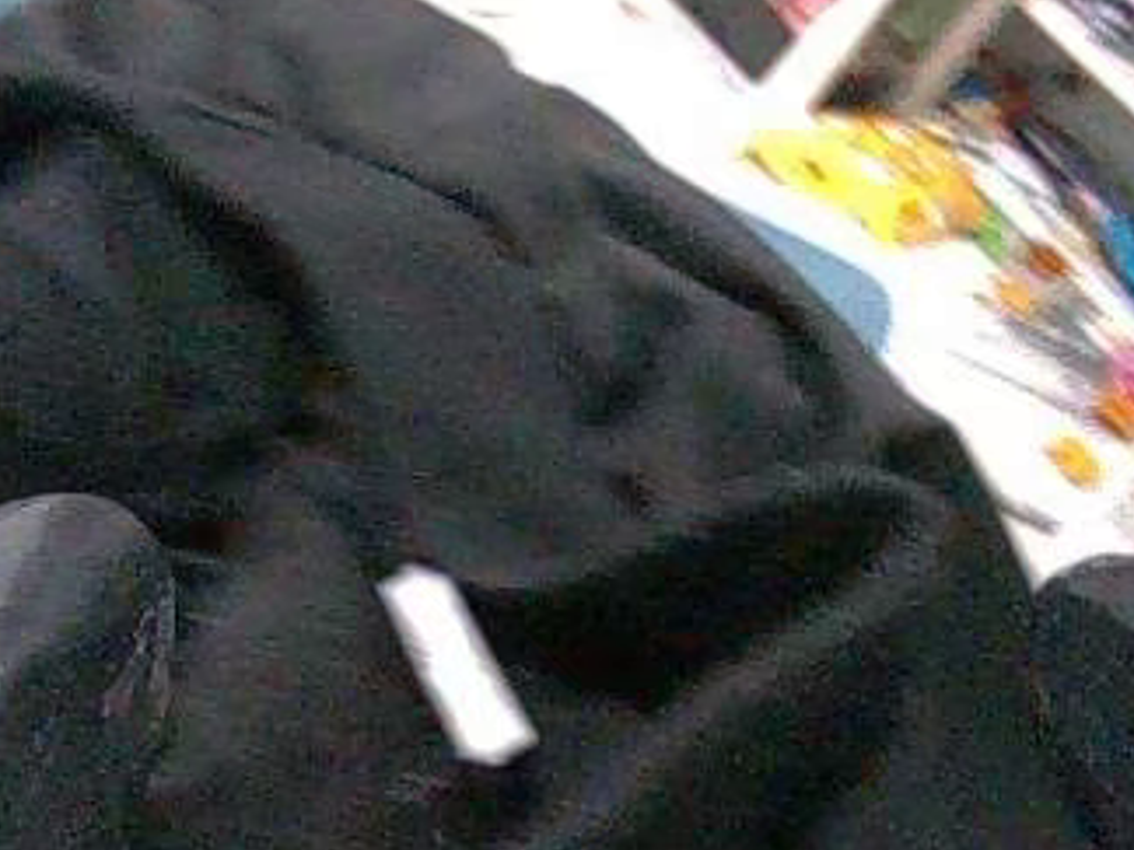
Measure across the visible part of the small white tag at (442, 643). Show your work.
Real size ≈ 3.4 cm
Endpoints: (402, 568), (507, 763)
Size in the image = √((507 - 402)² + (763 - 568)²) = 221 px
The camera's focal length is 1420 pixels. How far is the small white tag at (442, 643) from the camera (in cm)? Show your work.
Distance from the camera = focal length × real size / size in the image = 1420 × 3.4 / 221 = 21.8 cm
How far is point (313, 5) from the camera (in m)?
0.285
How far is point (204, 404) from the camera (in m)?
0.232
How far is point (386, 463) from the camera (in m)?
0.219
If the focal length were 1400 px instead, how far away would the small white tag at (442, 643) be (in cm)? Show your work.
Distance from the camera = focal length × real size / size in the image = 1400 × 3.4 / 221 = 21.5 cm
